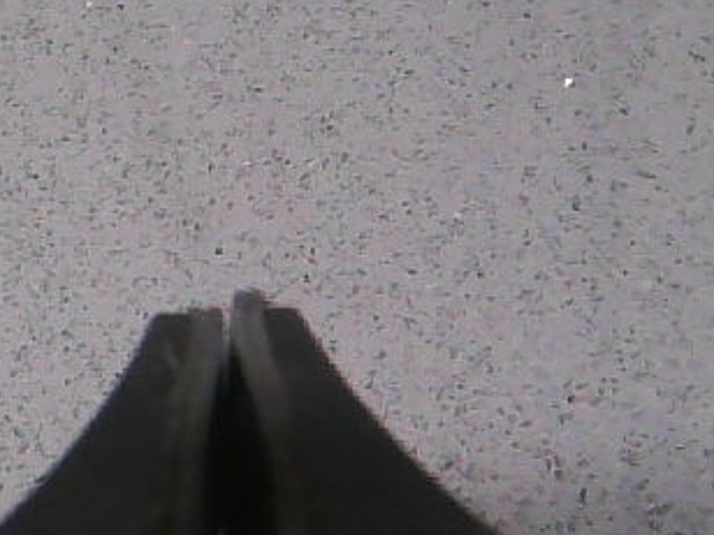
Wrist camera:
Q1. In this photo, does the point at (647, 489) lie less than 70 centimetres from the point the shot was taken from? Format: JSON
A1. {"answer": true}

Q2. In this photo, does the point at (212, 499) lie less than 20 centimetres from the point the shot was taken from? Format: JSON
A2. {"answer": true}

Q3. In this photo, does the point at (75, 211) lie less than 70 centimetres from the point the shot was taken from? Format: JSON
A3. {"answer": true}

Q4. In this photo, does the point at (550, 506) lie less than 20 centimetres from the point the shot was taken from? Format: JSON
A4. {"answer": false}

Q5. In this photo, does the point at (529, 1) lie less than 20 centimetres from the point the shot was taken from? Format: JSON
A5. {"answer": false}

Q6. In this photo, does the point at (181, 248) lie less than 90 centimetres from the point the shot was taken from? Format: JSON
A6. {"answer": true}

